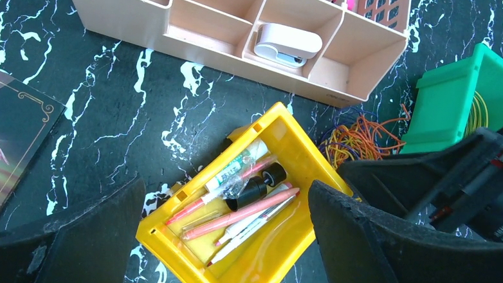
**Question:** How much reach is still needed along the approach axis to get level with the green bin seen at column 448, row 83?
**Answer:** Around 21.5 centimeters.

**Question:** Fingertips to the yellow bin seen at column 242, row 279: how far?
**Answer:** Around 16.9 centimeters.

**Question:** Is the separation between the book seen at column 9, row 114 and the tool tip below 50 centimeters? Reply YES or NO.
**Answer:** YES.

**Question:** How far does the green bin seen at column 448, row 83 sit to either side of the jaws?
**Answer:** Right: 29.0 centimeters.

